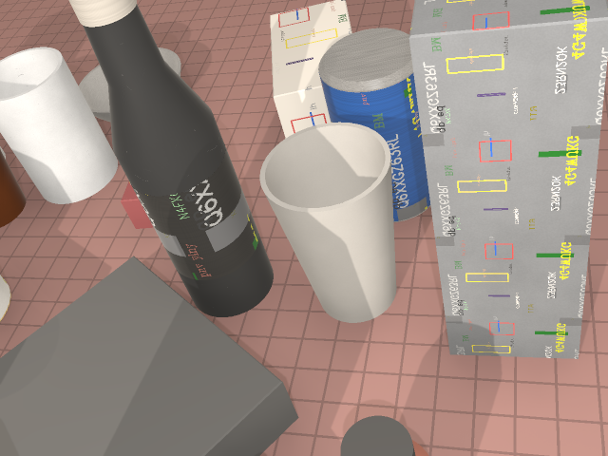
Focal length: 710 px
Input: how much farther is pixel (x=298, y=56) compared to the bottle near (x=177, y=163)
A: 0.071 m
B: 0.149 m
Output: B
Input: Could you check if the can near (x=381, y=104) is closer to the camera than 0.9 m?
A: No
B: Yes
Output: B
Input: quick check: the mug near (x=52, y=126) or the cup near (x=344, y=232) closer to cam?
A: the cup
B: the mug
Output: A
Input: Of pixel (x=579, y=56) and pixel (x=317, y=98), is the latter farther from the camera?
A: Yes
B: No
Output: A
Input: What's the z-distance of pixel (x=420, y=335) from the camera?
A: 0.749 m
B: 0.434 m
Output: B
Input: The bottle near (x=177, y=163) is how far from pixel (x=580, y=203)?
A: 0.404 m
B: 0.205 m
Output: B
